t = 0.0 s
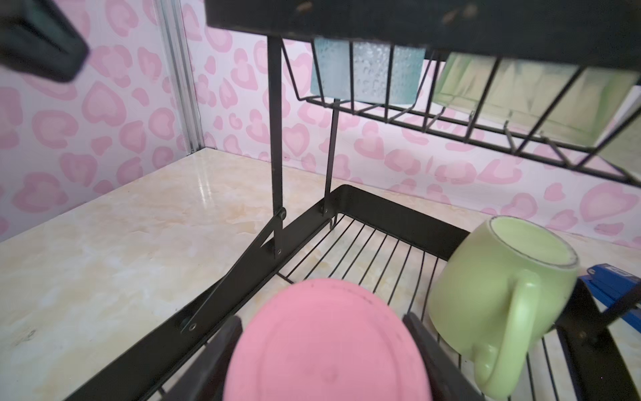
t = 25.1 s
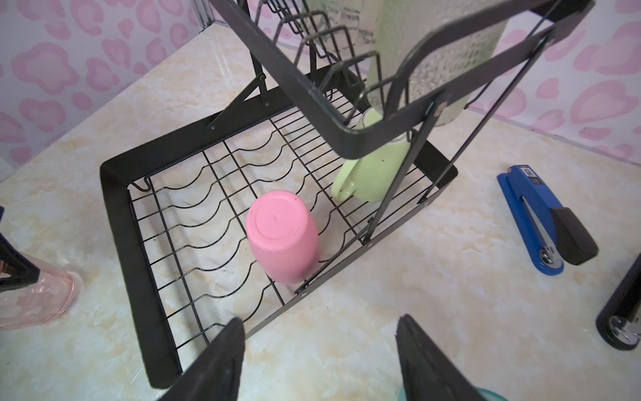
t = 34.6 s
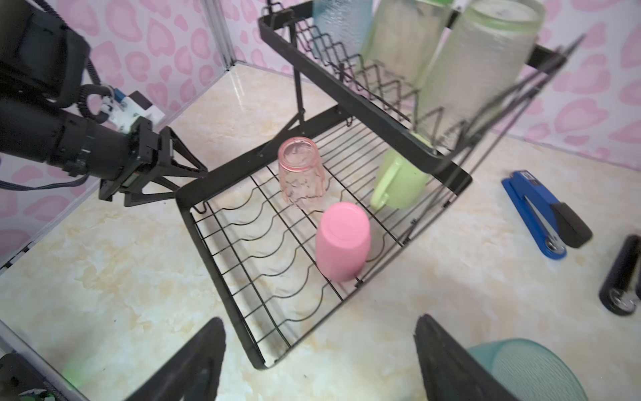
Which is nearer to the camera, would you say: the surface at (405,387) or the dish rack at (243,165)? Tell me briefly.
The surface at (405,387), I think.
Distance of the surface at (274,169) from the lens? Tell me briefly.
About 472 millimeters.
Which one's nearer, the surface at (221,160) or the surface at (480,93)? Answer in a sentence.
The surface at (480,93) is in front.
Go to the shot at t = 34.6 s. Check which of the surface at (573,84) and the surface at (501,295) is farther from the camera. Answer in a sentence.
The surface at (573,84) is further away.
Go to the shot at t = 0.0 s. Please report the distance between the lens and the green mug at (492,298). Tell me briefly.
169 millimeters or so.
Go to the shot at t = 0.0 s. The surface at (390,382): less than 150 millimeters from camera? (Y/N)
Y
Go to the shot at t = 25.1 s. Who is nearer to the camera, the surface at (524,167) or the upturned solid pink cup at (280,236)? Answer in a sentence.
It's the upturned solid pink cup at (280,236).
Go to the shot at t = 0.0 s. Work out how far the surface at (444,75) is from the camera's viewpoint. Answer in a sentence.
That's 136 millimeters.
